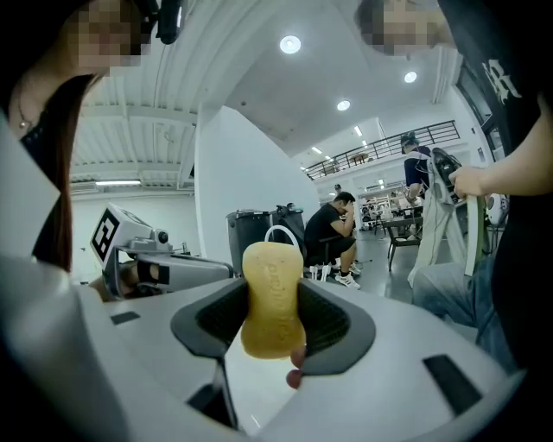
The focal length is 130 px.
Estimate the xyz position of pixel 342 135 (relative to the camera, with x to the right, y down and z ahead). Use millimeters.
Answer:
(3054, -3721, 5006)

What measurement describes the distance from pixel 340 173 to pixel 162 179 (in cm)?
655.1

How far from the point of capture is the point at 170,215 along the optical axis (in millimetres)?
3295

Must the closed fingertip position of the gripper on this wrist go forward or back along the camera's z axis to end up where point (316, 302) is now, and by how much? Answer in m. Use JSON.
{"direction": "back", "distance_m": 0.026}

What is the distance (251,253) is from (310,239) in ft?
4.414

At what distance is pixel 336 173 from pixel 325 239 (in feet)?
16.590

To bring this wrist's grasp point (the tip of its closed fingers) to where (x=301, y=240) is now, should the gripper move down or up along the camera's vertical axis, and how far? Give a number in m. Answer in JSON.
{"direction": "down", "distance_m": 0.204}

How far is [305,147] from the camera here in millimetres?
6103

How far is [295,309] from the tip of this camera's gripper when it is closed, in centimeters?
3.6

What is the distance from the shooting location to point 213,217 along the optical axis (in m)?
1.157

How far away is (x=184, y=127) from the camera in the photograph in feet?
5.350

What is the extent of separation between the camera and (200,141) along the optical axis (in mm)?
1119

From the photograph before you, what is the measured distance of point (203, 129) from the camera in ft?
3.765

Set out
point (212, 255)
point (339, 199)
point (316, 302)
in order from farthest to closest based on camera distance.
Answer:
point (339, 199), point (212, 255), point (316, 302)

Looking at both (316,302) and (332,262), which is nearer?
(316,302)

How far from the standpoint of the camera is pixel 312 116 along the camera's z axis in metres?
4.575

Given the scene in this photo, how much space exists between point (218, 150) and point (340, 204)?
1.438m

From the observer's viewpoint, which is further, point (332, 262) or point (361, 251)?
point (361, 251)

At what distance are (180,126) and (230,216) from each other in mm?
1772

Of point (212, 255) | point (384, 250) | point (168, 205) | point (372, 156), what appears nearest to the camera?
point (212, 255)

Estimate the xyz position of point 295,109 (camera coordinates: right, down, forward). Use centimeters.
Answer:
(78.3, -422.1, 419.1)

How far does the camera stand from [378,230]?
380.5 cm

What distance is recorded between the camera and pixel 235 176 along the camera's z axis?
194.4 cm

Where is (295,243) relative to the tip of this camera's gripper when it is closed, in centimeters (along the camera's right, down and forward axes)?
(8.1, 4.6, 36.1)

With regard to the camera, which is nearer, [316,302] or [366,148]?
[316,302]

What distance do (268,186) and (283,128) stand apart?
177.15 inches

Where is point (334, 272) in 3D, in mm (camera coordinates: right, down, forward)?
(706, 664, 1411)
